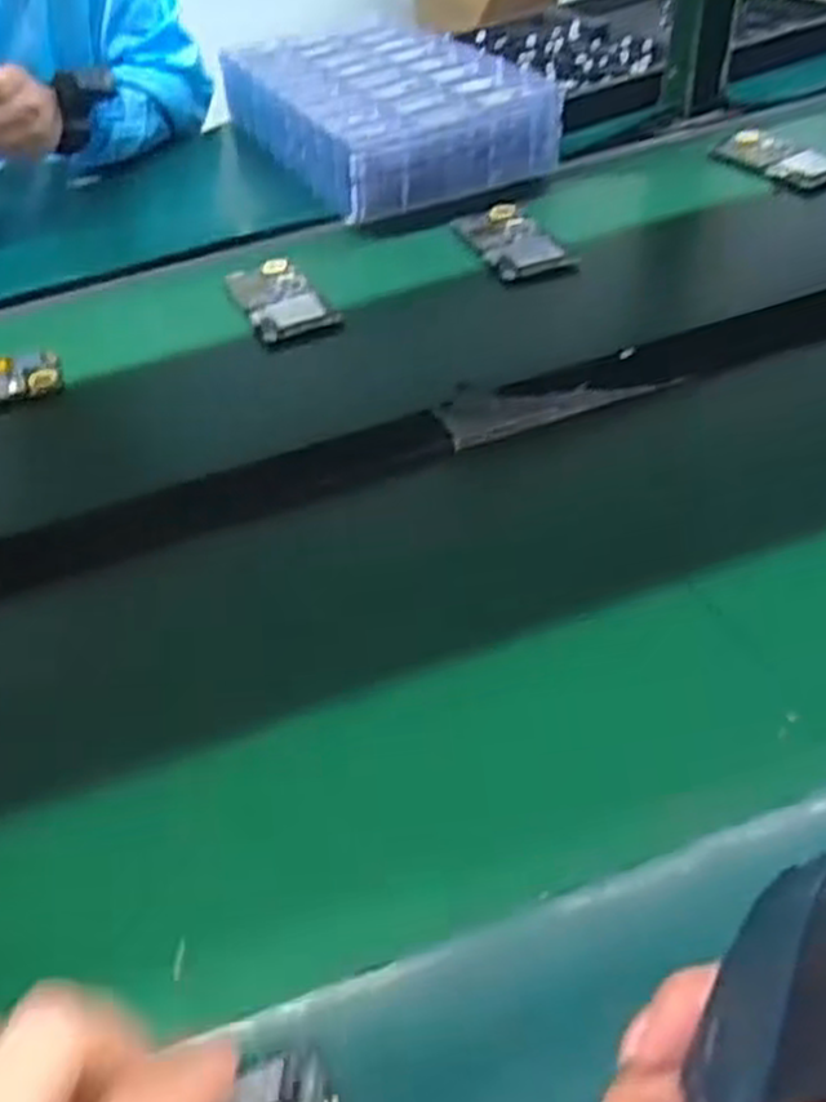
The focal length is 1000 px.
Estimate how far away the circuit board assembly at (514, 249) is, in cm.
85.3
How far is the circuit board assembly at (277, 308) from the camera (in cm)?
81.9
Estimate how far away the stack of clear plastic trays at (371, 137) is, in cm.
102.6
